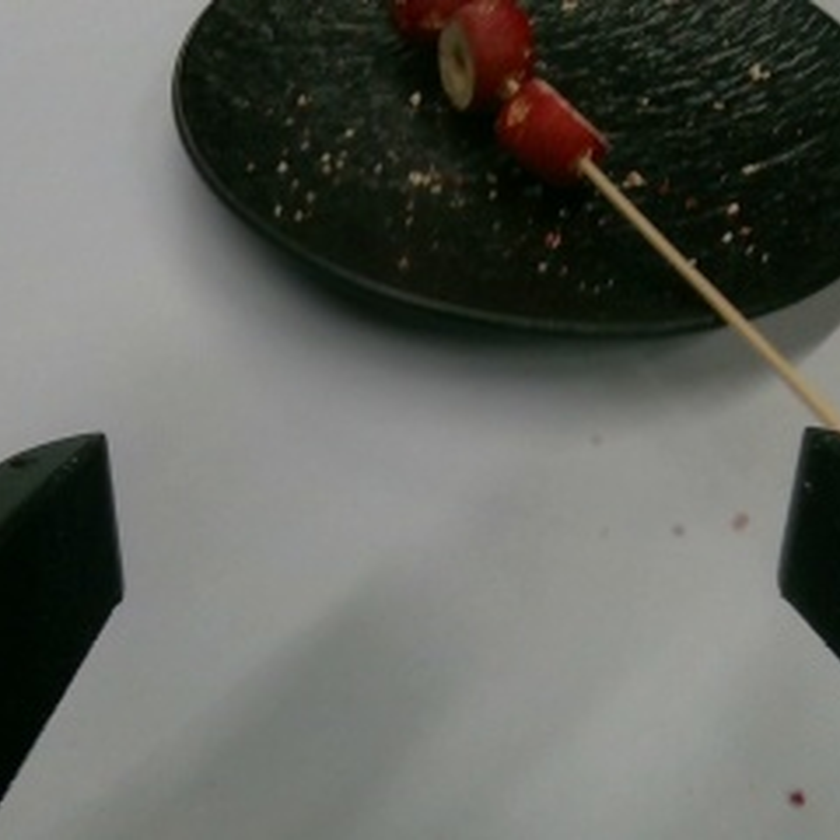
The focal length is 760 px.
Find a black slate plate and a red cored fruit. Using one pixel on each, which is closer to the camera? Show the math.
Black slate plate: pixel (733, 92), depth ≈ 23.6 cm
Red cored fruit: pixel (547, 134), depth ≈ 19.8 cm
Comparison: 19.8 < 23.6
Closer: red cored fruit
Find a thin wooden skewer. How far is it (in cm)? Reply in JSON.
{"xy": [596, 176], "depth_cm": 19.7}
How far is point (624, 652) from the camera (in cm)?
14.9
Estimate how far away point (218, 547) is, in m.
0.159
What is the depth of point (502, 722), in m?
0.141
